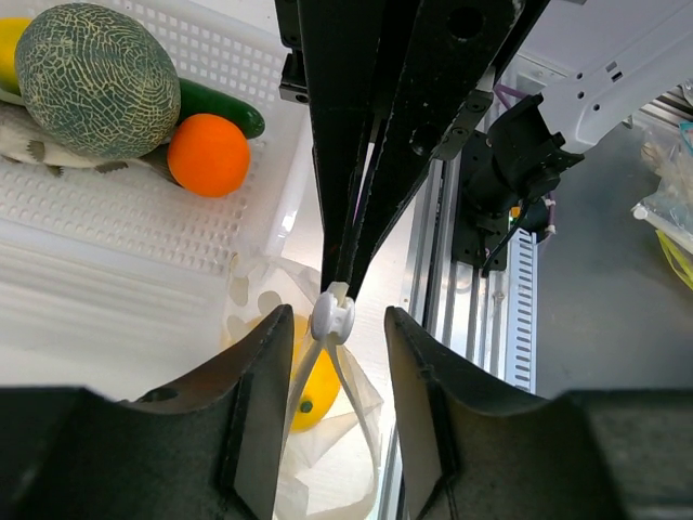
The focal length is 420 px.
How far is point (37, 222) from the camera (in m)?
0.38
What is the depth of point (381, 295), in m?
0.46
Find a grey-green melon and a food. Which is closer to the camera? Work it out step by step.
Grey-green melon: pixel (100, 86), depth ≈ 30.9 cm
Food: pixel (208, 148), depth ≈ 37.4 cm
Depths: 30.9 < 37.4
Answer: grey-green melon
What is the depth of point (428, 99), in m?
0.11
